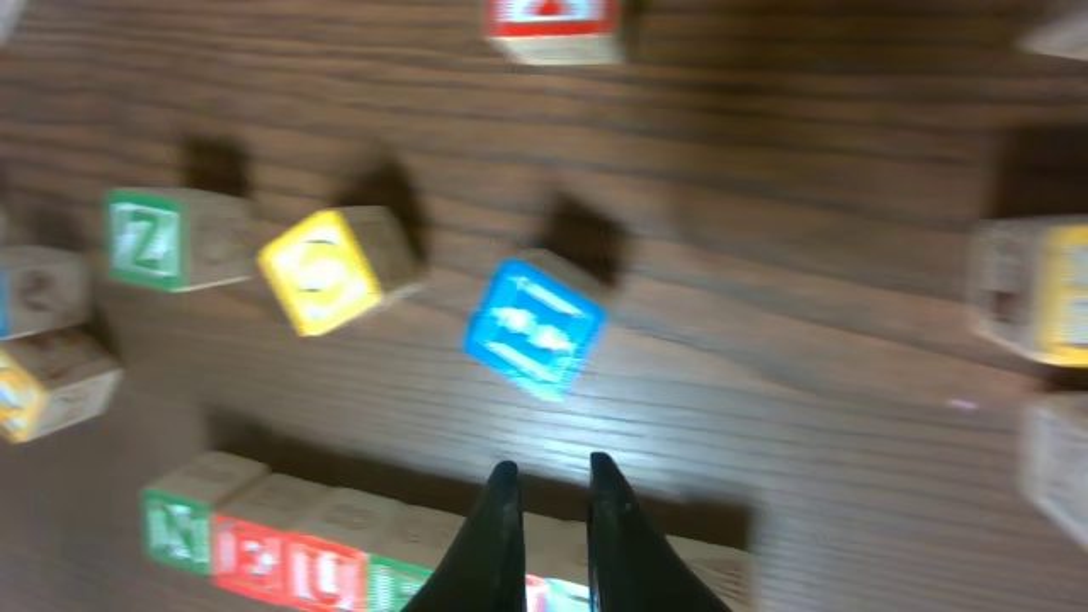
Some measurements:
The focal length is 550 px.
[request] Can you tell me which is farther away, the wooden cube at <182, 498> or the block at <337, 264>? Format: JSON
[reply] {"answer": "wooden cube"}
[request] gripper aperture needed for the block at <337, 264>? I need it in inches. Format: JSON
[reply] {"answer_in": 1.7}
